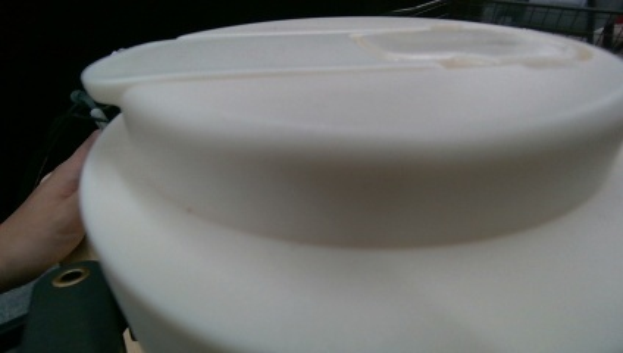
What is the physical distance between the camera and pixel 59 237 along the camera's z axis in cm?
26.8

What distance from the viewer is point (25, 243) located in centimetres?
26.0

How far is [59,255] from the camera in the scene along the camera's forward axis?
0.901 feet

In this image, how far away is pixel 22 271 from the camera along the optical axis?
0.262 m

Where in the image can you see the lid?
(353,183)
